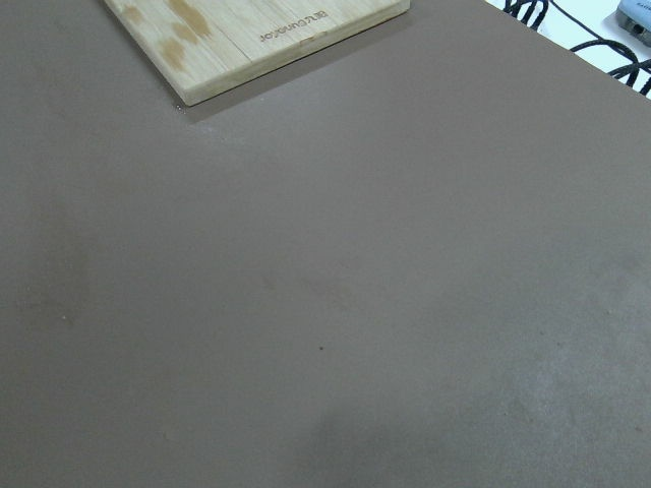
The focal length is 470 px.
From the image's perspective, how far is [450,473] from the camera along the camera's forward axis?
0.239 meters

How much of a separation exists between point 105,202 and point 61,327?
0.096 m

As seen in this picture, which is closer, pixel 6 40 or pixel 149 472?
pixel 149 472

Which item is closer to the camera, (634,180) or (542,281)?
(542,281)

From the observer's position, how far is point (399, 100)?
0.392 metres

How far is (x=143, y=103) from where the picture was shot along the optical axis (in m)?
0.396

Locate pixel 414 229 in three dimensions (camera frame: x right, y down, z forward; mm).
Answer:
(60, -9, 321)

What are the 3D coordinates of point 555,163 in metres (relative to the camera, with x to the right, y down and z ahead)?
(0.171, -0.059, 0.351)

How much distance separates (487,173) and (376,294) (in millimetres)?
132

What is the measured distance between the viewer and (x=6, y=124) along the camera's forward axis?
385mm

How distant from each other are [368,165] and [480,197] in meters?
0.084

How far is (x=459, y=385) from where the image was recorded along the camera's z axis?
26.3 cm

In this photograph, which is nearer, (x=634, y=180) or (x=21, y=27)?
(x=634, y=180)

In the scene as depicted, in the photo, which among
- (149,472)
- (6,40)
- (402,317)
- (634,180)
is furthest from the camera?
(6,40)

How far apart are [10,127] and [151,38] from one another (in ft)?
0.457

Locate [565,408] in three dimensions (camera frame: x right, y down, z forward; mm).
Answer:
(130, 90, 255)

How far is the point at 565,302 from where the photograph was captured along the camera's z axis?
289 millimetres

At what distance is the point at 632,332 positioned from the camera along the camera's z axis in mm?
278

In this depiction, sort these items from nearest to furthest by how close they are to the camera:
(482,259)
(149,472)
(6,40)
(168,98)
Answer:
(149,472)
(482,259)
(168,98)
(6,40)

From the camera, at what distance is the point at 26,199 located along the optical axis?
1.117ft

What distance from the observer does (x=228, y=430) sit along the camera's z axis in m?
0.251

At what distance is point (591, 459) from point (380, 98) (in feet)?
0.962

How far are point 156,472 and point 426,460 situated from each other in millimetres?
139
